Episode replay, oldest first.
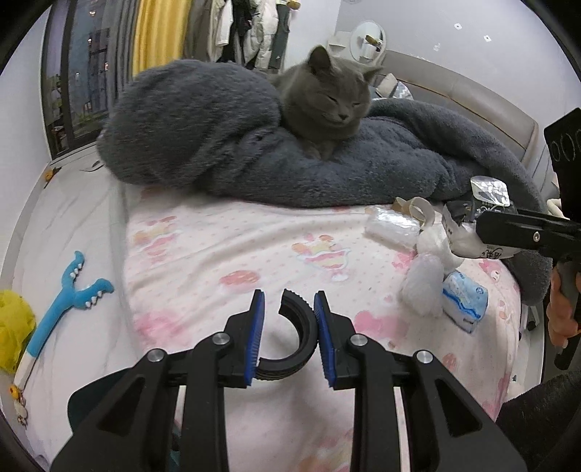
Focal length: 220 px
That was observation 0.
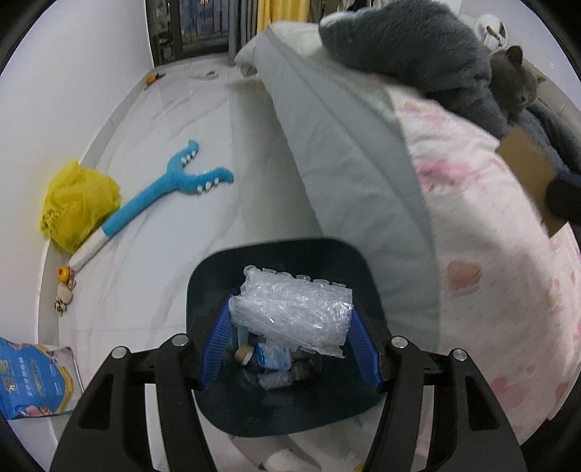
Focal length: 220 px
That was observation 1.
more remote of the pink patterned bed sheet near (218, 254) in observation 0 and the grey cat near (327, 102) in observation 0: the grey cat
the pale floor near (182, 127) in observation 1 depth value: 84.1 cm
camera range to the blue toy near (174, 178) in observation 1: 62.3 cm
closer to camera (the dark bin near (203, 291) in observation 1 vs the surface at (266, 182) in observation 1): the dark bin near (203, 291) in observation 1
